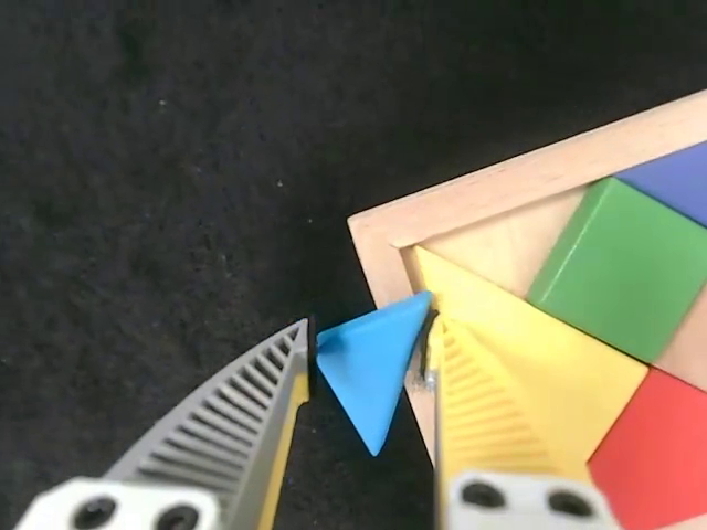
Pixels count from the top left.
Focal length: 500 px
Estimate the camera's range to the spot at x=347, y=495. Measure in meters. 0.149
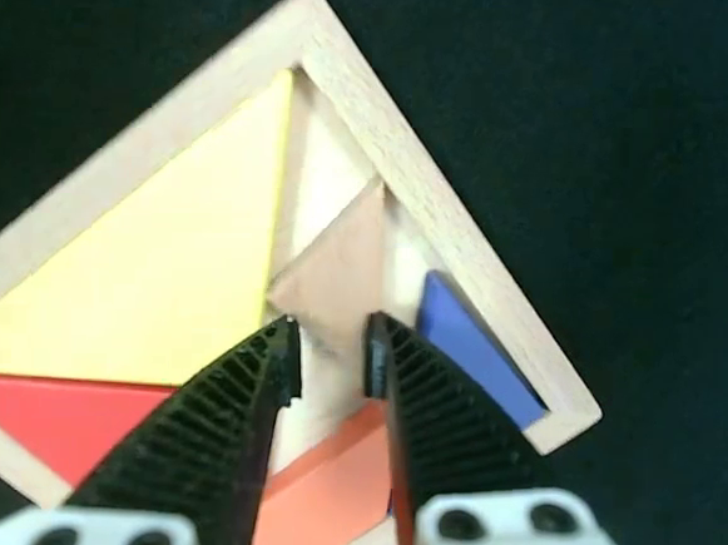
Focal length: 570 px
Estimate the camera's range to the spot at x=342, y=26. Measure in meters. 0.112
